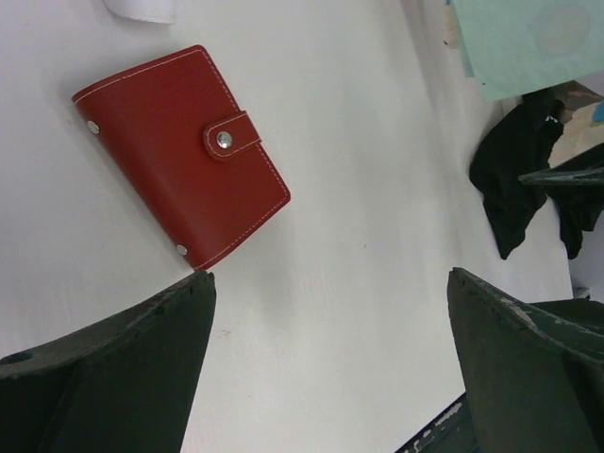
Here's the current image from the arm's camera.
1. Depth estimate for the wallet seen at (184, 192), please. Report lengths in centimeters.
Depth: 21.7 cm.
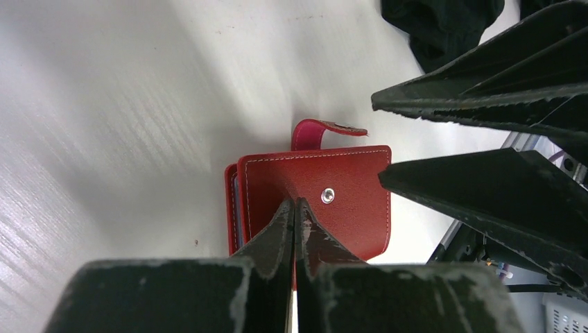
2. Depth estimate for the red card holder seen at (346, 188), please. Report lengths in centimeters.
Depth: 17.4 cm.
